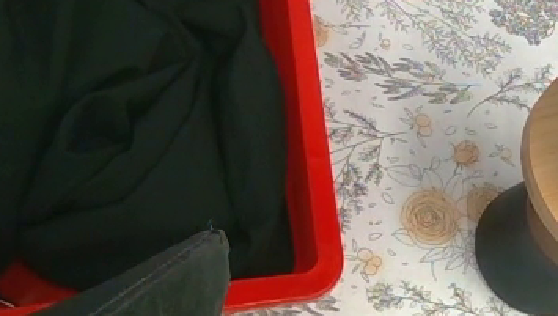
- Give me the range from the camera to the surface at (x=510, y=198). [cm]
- It's about 41.0 centimeters away.
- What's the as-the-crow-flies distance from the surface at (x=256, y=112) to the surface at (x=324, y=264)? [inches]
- It's about 4.2 inches.
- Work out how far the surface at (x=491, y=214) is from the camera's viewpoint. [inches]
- Maybe 16.5 inches.
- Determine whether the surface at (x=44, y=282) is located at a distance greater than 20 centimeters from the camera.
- yes
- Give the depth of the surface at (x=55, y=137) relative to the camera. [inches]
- It's 14.4 inches away.
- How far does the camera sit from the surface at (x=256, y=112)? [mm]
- Somewhere near 404 millimeters.
